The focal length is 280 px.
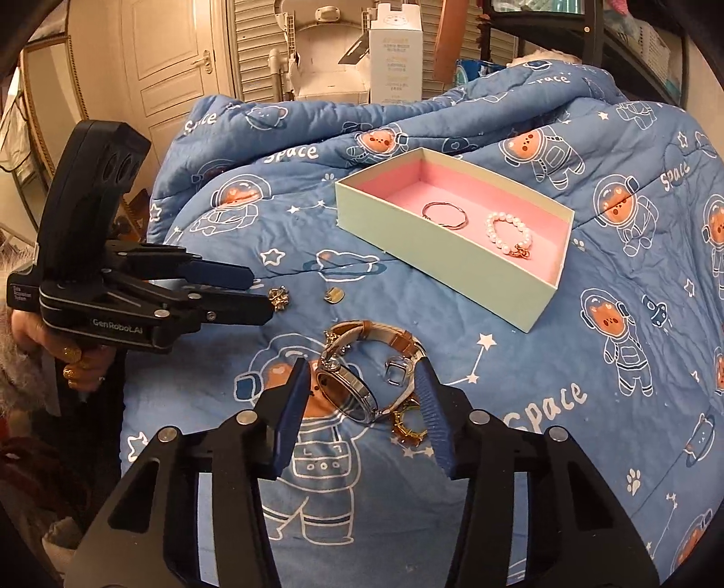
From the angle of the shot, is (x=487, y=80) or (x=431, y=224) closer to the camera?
(x=431, y=224)

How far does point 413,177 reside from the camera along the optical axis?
32.8cm

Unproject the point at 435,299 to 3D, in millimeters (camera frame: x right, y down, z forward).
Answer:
(56, 6, 206)

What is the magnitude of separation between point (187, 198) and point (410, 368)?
0.389 meters

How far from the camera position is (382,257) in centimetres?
24.1

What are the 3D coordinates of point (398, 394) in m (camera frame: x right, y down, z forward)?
(0.022, 0.061, 0.156)

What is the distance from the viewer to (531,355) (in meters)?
0.167

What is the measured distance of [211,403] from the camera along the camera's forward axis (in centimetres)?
14.0

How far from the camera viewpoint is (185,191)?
33.3 centimetres

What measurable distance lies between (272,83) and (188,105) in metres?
1.082

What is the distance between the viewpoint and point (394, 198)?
1.020 feet

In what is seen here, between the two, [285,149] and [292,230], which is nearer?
[292,230]

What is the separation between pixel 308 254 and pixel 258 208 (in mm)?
95

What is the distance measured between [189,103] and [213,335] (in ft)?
7.295

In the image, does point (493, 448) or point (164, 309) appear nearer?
point (493, 448)

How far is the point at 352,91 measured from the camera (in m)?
0.984

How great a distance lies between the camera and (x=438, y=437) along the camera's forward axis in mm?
79
